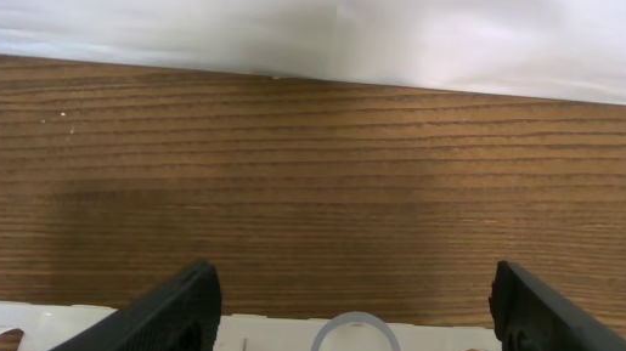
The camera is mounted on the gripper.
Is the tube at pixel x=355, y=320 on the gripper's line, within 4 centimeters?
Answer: no
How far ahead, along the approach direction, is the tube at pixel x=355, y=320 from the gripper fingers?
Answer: roughly 6 centimeters
